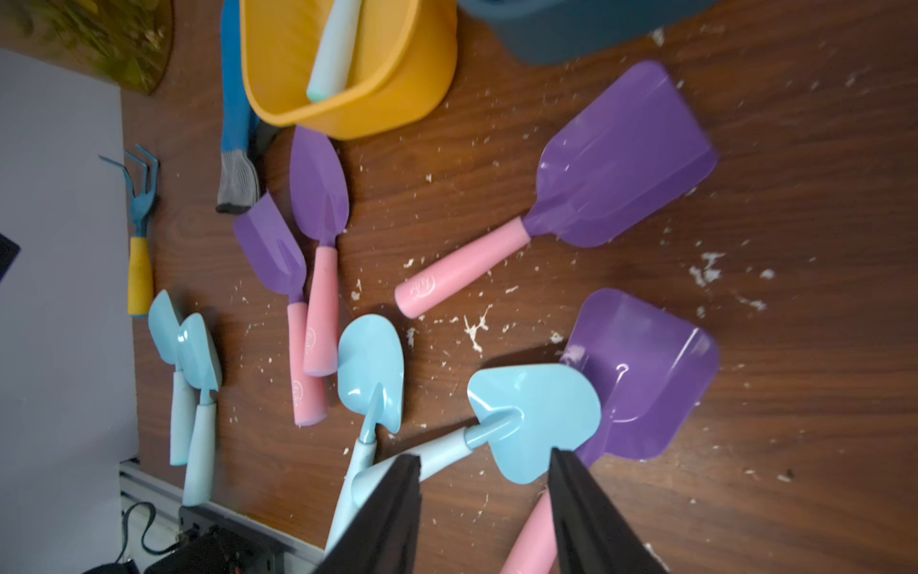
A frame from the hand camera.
Please tell me the depth of the yellow bin @ (x=403, y=66) as seen from the camera. Use cm.
Roughly 19.0 centimeters.
Please tell me the depth of the purple shovel @ (x=632, y=152) as seen from the camera. Use cm.
Roughly 18.2 centimeters.
vertical gripper-frame offset to the yellow bin @ (x=403, y=66), in cm?
A correction of 11.2 centimeters up.
How far laterally do the gripper fingers have to travel to be aligned with the yellow bin @ (x=403, y=66), in cm?
4.1 centimeters left.
